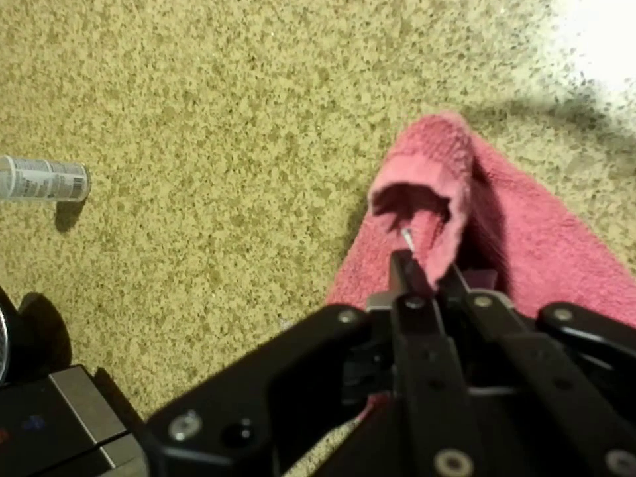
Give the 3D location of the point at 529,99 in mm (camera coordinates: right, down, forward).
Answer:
(105, -70, 239)

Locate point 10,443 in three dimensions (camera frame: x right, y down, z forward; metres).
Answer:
(-0.197, 0.132, 0.321)

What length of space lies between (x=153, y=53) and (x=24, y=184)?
0.141 metres

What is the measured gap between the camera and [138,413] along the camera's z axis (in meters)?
0.406

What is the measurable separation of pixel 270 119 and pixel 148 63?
0.131 meters

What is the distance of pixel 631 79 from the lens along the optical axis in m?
0.216

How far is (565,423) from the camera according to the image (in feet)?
0.255

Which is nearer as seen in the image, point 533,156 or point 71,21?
point 533,156

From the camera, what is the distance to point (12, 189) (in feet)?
1.237

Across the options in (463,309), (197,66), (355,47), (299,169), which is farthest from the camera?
(197,66)

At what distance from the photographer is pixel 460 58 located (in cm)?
25.6

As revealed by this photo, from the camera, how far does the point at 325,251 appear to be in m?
0.306

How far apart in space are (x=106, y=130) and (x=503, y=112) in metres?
0.319

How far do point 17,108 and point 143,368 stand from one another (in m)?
0.288

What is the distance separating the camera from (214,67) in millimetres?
349

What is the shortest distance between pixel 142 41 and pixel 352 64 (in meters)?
0.191

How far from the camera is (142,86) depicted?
388 mm

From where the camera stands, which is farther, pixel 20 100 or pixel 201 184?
pixel 20 100

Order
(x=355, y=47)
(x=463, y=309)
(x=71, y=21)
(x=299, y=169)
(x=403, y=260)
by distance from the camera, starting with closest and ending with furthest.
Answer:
1. (x=463, y=309)
2. (x=403, y=260)
3. (x=355, y=47)
4. (x=299, y=169)
5. (x=71, y=21)

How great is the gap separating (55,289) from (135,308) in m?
0.110

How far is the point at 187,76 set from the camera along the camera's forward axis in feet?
1.191

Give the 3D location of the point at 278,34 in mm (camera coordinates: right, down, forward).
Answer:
(-26, -133, 319)

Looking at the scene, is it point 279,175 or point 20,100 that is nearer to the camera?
point 279,175
